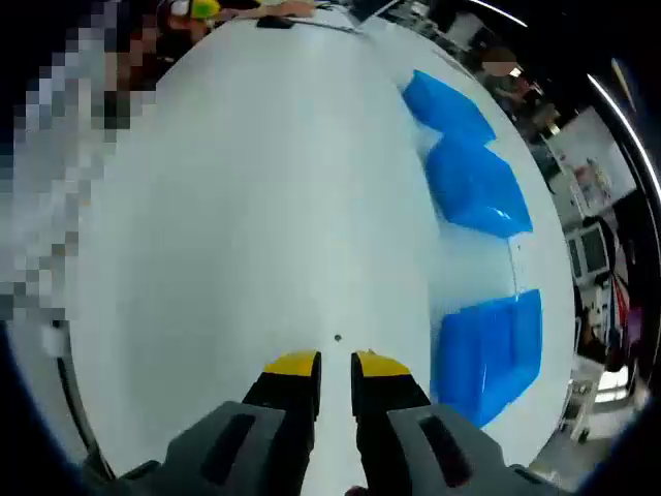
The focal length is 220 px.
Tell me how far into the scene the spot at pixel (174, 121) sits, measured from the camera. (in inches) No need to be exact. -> 7 inches.
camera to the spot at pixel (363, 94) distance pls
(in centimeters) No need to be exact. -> 28 centimeters.
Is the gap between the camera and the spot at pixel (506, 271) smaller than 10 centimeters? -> No.
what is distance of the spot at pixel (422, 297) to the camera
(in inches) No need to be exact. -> 8 inches.
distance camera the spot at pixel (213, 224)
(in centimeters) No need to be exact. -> 16 centimeters.
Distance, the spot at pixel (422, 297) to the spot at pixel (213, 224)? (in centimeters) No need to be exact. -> 20 centimeters.
